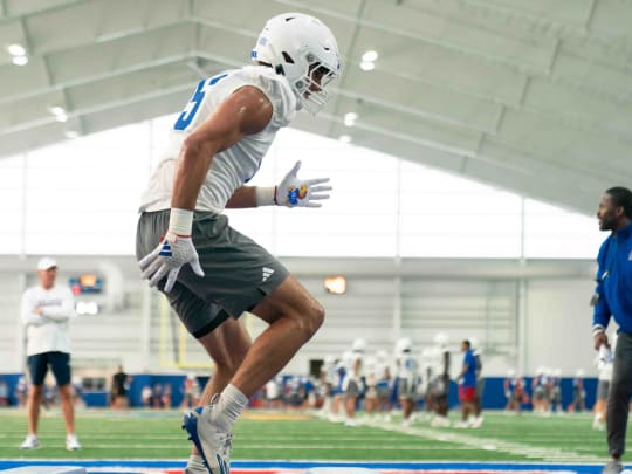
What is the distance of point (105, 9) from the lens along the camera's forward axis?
25.5 metres

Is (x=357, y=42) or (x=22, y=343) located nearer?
(x=357, y=42)

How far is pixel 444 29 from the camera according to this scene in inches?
928

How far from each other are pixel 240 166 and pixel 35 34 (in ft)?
69.9

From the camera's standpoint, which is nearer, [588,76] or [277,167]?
[588,76]

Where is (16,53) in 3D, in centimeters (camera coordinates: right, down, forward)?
(-646, -397, 2483)

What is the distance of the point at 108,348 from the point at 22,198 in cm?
607

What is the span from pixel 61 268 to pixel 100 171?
364 cm

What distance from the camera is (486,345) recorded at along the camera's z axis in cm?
4159

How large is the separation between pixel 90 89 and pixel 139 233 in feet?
94.8

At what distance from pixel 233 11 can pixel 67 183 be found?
49.1 feet

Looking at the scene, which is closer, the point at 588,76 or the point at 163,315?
the point at 588,76

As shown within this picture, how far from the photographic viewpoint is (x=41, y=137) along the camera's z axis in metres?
38.0

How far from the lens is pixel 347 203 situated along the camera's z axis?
133 ft

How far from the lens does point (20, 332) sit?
134 feet

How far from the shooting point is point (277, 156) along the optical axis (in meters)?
40.1

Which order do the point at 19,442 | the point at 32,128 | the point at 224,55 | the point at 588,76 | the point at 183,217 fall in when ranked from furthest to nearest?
the point at 32,128 > the point at 224,55 > the point at 588,76 > the point at 19,442 > the point at 183,217

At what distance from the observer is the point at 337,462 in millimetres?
7964

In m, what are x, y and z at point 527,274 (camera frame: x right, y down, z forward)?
(7.47, 1.32, 40.92)

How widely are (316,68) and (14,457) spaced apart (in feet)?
17.1

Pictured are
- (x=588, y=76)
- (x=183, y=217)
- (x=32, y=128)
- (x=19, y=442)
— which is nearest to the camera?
(x=183, y=217)

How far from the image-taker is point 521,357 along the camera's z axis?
41766 mm

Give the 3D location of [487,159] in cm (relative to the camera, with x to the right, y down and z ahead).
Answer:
(507, -229, 3423)
